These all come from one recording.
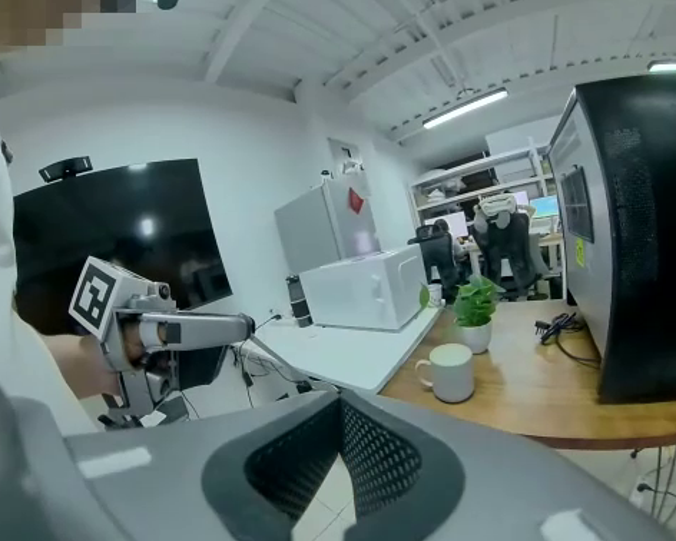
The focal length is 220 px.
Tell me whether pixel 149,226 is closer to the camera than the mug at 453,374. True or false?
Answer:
false
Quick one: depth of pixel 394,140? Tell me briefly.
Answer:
336.9 centimetres or so.
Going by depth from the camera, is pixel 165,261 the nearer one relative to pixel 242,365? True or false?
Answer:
true
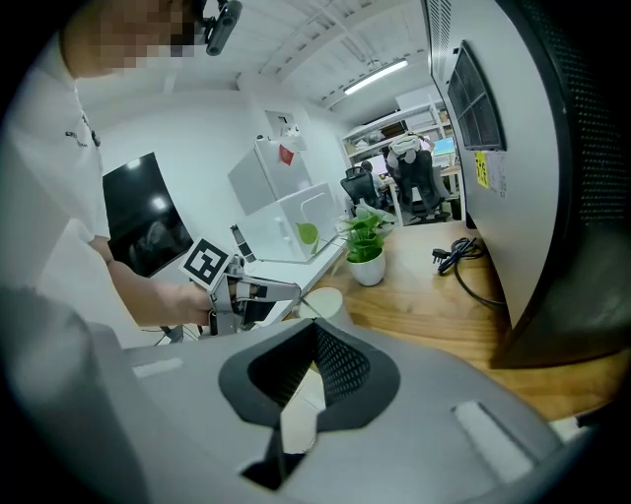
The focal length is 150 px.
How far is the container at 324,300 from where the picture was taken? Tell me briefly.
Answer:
About 25.6 centimetres from the camera.
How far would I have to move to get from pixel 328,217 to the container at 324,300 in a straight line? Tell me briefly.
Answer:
Just about 45.7 centimetres.
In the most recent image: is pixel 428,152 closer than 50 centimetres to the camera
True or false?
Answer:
false
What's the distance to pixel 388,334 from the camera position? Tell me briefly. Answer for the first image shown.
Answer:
That's 69.5 centimetres.
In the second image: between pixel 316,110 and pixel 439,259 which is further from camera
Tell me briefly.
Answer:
It would be pixel 316,110.
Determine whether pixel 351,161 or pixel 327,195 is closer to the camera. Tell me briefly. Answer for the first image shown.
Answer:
Pixel 327,195 is closer to the camera.
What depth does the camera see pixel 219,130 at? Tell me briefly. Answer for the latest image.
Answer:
114.2 centimetres or so.
